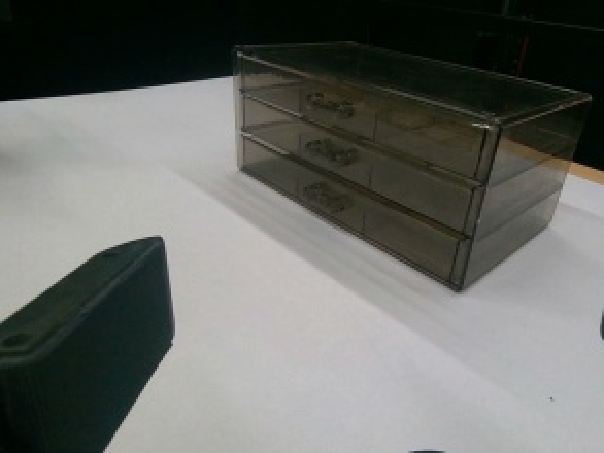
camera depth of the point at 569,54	161.7 cm.
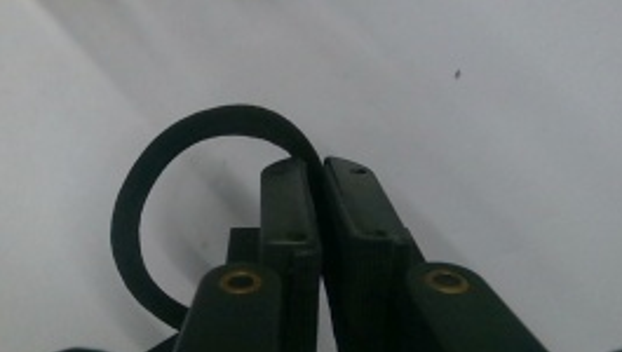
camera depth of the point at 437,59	14.8 cm.
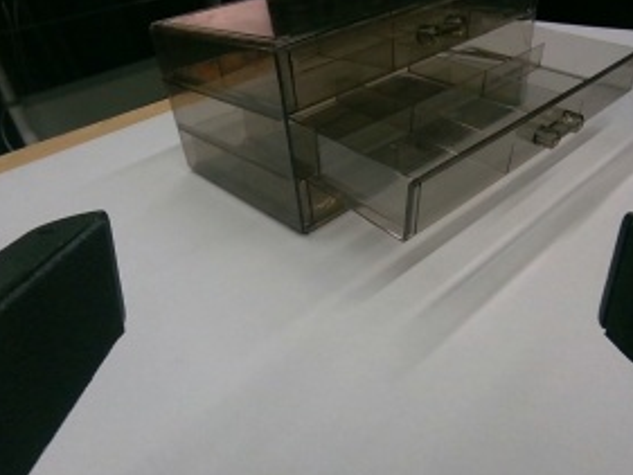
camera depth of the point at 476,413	17.6 cm.
